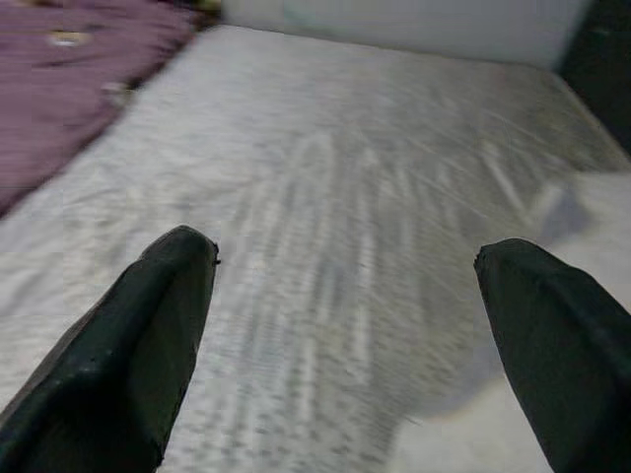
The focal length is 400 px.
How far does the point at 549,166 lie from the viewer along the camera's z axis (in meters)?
0.820

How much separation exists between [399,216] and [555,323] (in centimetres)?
59.8

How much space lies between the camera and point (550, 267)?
0.079m

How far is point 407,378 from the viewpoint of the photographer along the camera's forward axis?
455 millimetres

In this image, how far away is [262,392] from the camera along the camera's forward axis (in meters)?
0.427

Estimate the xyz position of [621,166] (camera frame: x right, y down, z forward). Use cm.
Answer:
(64.9, -14.6, 84.3)

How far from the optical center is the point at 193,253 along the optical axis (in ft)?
0.282

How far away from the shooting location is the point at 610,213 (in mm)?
485

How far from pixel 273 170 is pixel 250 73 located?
15.98 inches

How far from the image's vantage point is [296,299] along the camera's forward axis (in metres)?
0.519

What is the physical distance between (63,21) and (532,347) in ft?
4.231

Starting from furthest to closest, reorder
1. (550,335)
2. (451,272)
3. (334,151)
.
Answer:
(334,151) → (451,272) → (550,335)

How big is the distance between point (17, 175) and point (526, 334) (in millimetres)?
734

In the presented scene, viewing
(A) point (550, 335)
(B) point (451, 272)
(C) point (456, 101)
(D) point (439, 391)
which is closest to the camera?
(A) point (550, 335)

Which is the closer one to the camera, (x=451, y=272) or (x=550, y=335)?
(x=550, y=335)

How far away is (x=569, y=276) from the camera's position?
7.5cm

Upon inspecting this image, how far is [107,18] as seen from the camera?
1.054m

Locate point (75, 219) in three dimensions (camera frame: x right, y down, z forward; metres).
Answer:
(-0.347, -0.023, 0.587)

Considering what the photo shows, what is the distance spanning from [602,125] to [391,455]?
96.9 centimetres

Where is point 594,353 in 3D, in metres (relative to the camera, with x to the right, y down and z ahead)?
(0.044, 0.018, 0.062)

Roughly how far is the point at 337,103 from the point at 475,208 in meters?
0.408

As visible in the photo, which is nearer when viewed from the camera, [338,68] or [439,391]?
[439,391]
